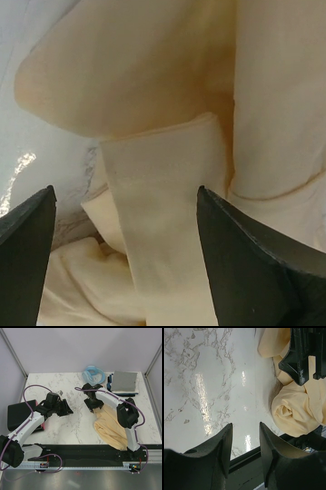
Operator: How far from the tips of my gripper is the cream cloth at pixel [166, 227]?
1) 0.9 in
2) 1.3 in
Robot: 1
